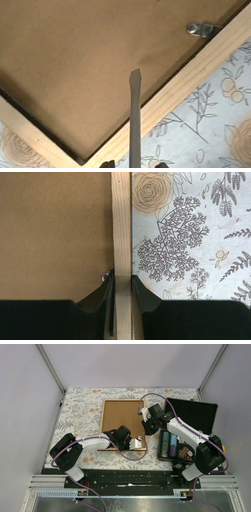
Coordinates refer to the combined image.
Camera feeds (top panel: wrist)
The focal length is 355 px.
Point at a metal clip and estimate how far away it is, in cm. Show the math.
Pixel: (202, 29)
Endpoints: (185, 30), (220, 30)
Size in pixels = 220 - 185 = 35 px
Actual size ≈ 2.1 cm
Distance = focal length · actual size / size in pixels = 355 · 2.1 / 35 = 21.3 cm
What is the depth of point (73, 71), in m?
0.231
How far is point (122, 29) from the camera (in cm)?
21.9
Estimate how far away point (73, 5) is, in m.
0.217
